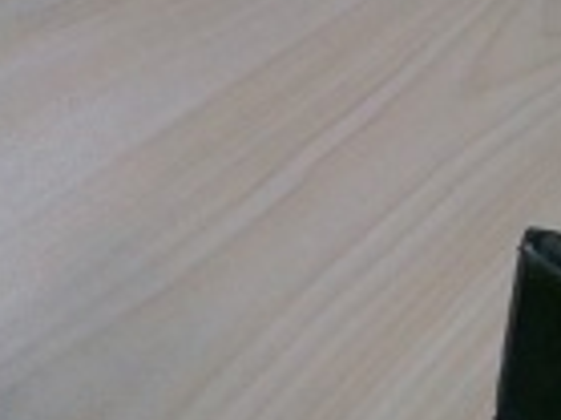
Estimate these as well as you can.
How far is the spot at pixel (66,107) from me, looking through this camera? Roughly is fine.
18 centimetres.

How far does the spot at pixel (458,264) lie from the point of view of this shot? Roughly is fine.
21 centimetres.

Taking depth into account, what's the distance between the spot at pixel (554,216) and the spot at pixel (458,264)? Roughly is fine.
4 centimetres.

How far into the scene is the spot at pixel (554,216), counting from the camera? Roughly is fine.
23 centimetres.

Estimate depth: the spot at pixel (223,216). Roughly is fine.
18 centimetres.

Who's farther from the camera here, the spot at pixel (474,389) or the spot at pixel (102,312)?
The spot at pixel (474,389).

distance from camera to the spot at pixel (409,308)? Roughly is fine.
19 centimetres.

